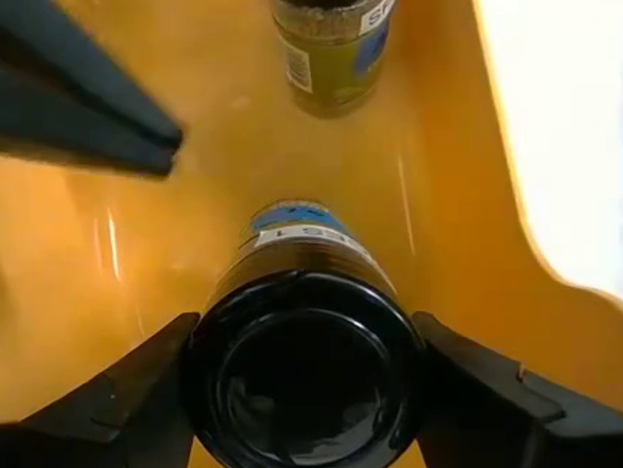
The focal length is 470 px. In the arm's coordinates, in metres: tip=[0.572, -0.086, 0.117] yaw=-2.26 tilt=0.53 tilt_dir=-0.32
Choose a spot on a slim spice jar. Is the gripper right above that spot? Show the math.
Slim spice jar: pixel (301, 380)
Going straight down, the gripper lands at: (304, 330)
Error right in the picture ≈ 0.003 m
Error up in the picture ≈ -0.008 m
Picture right, in the arm's axes = (cos(yaw), sin(yaw)) = (cos(-2.26), sin(-2.26)) = (-0.636, -0.772)
Picture up, in the arm's axes = (-sin(yaw), cos(yaw)) = (0.772, -0.636)
Move = error right × picture right + error up × picture up = 0.003 × (-0.636, -0.772) + (-0.008) × (0.772, -0.636) = (-0.008, 0.003) m
Goal = tip + move = (0.572, -0.086) + (-0.008, 0.003) = (0.564, -0.083) m
Distance to move = √((-0.008)² + 0.003²) = 0.009 m
Lined up (within 0.02 m)? 0.009 < 0.02, so yes
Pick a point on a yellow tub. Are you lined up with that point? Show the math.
Yellow tub: pixel (6, 280)
Going straight down, the gripper lands at: (304, 330)
Error right in the picture ≈ -0.109 m
Error up in the picture ≈ 0.015 m
Picture right, in the arm's axes = (cos(yaw), sin(yaw)) = (cos(-2.26), sin(-2.26)) = (-0.636, -0.772)
Picture up, in the arm's axes = (-sin(yaw), cos(yaw)) = (0.772, -0.636)
Move = error right × picture right + error up × picture up = -0.109 × (-0.636, -0.772) + 0.015 × (0.772, -0.636) = (0.081, 0.075) m
Goal = tip + move = (0.572, -0.086) + (0.081, 0.075) = (0.653, -0.011) m
Distance to move = √(0.081² + 0.075²) = 0.110 m
Lined up (within 0.02 m)? 0.110 ≥ 0.02, so no
